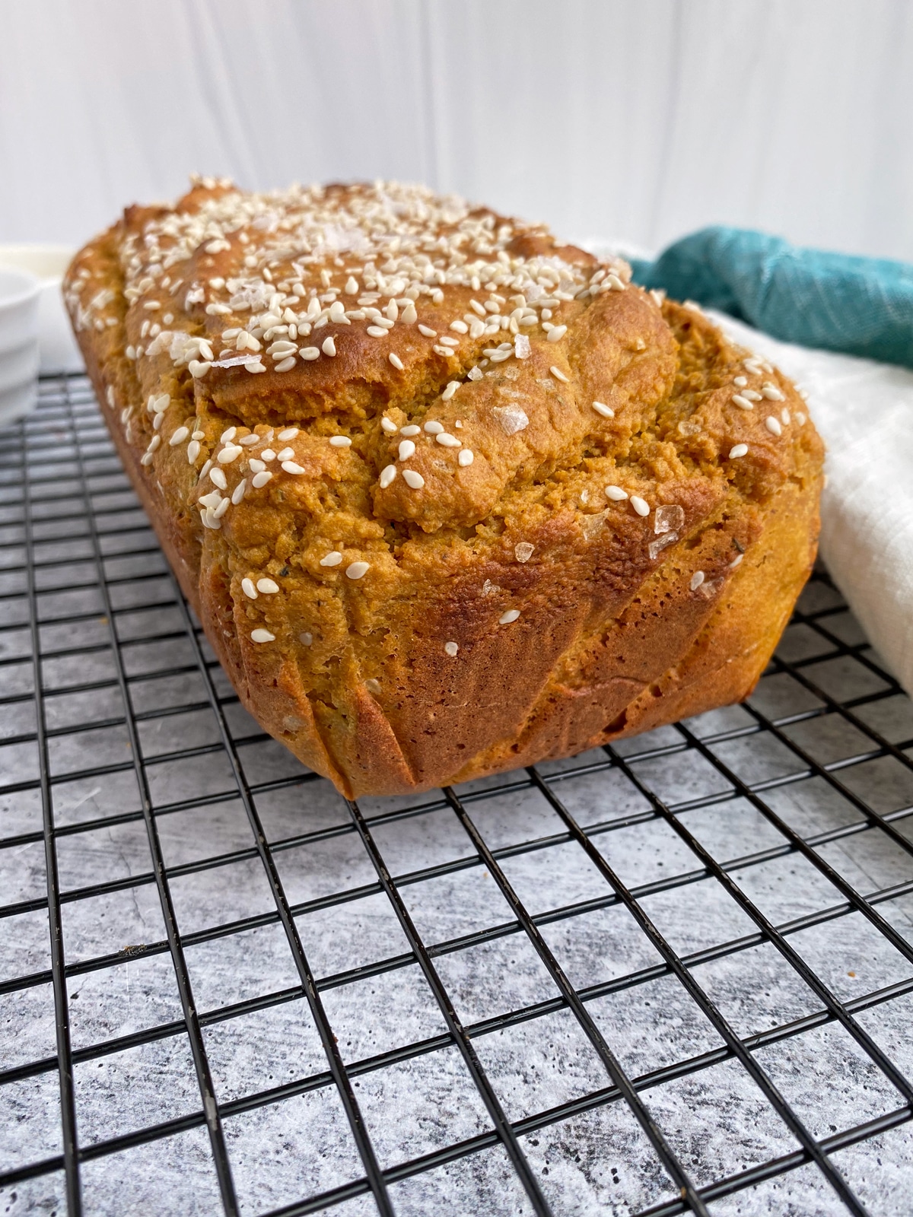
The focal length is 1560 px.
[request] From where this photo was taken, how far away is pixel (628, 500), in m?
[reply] About 0.286 m
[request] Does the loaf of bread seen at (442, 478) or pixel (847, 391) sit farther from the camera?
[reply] Pixel (847, 391)
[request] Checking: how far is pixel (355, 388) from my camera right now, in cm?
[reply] About 29.0 cm
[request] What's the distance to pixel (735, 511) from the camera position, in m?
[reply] About 0.298 m
